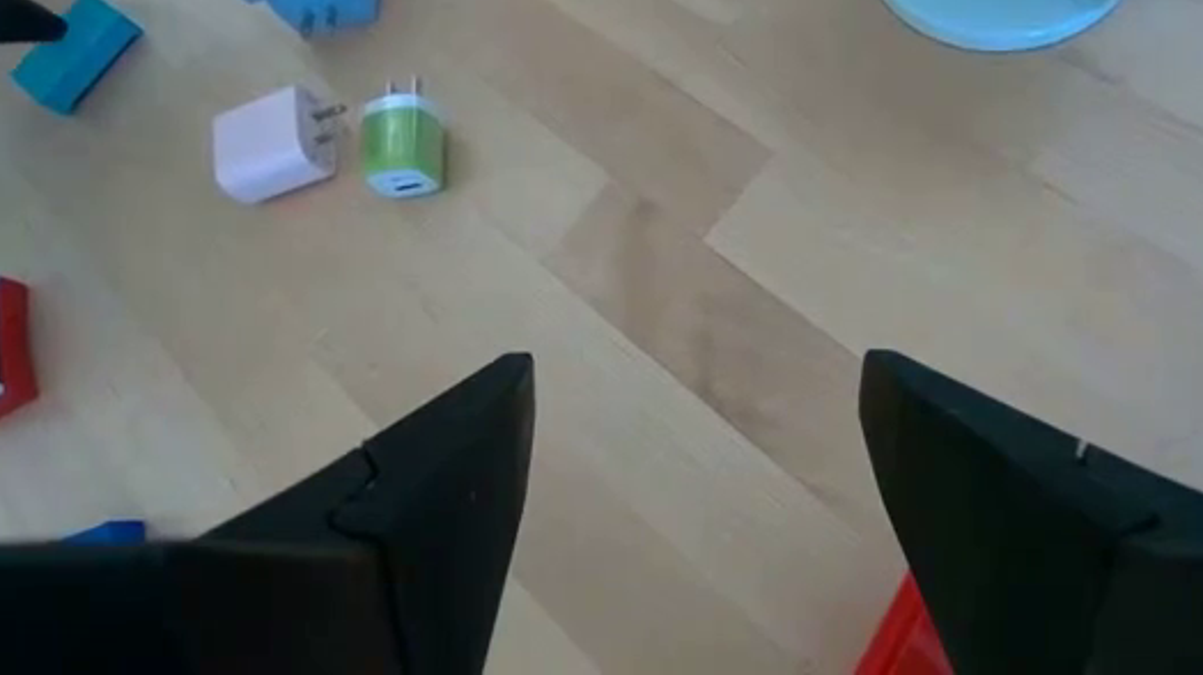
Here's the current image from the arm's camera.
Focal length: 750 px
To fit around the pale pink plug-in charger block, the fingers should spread 5.5 centimeters.
